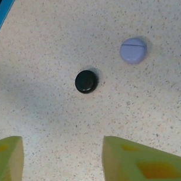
(1) will need to grip the closed round black case at pixel (86,81), how wide is it
In m, please. Return JSON.
Solution: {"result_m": 0.047}
(2) Estimate how far from the lens the closed round black case at pixel (86,81) is. In m, please. Return JSON.
Solution: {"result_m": 0.469}
(3) What is the direct line distance between the closed round black case at pixel (86,81) and the closed round lilac case at pixel (133,50) (m)? Return JSON.
Solution: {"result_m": 0.110}
